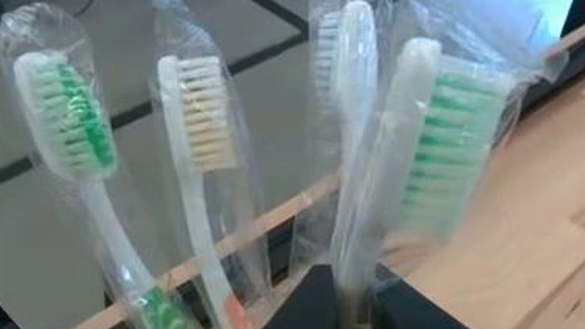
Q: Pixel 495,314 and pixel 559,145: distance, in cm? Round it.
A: 15 centimeters
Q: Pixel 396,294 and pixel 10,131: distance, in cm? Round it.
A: 215 centimeters
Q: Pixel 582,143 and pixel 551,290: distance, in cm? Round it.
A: 13 centimeters
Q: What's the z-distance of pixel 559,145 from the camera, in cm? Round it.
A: 33 centimeters
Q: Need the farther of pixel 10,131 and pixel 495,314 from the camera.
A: pixel 10,131
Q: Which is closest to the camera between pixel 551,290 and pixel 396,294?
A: pixel 396,294
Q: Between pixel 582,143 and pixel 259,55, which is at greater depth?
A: pixel 259,55
